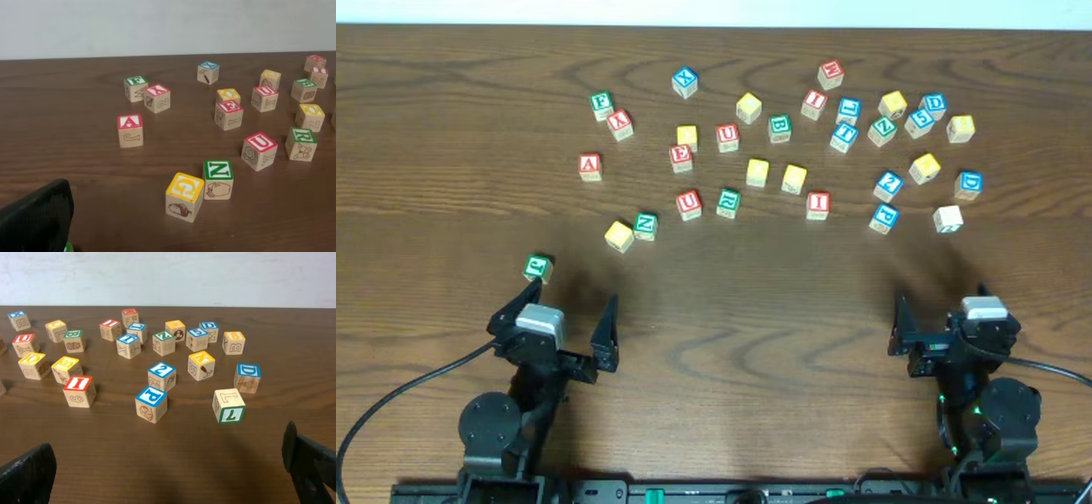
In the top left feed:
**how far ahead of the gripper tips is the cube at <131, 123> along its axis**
~9.2 inches.

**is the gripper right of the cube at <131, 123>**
Yes.

